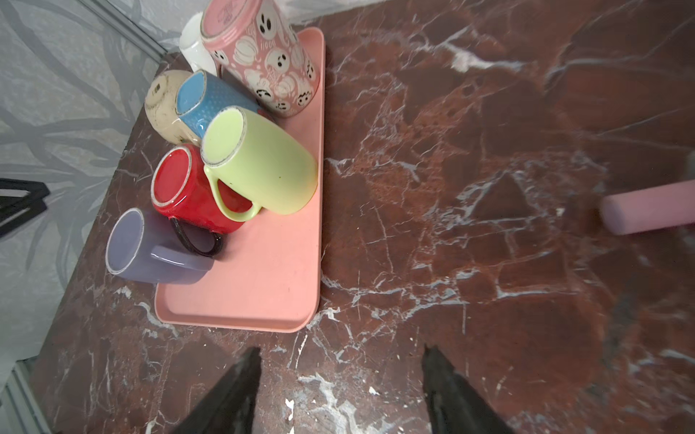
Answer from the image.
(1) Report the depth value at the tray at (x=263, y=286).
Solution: 29.0 cm or so.
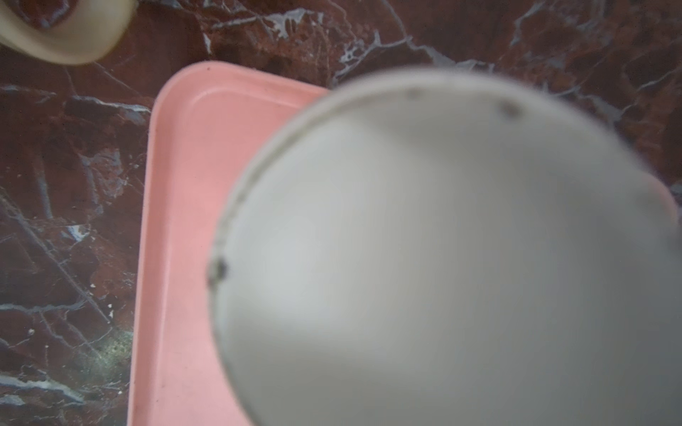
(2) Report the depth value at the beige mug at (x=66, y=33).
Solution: 8.5 cm or so.
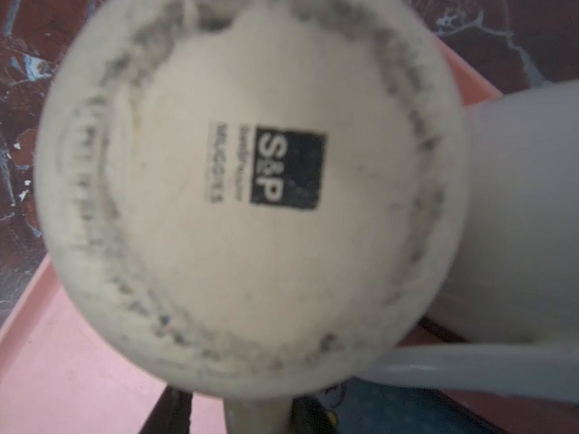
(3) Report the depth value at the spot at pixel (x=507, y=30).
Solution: 15.6 cm or so.
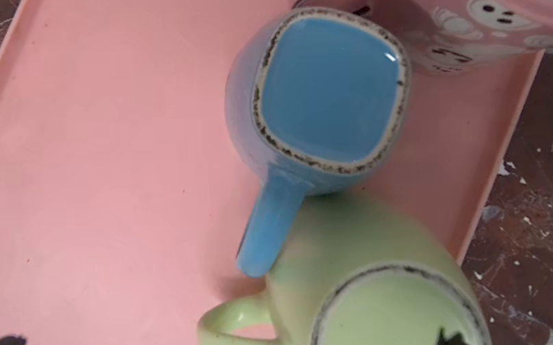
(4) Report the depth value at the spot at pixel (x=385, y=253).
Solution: 16.4 cm or so.
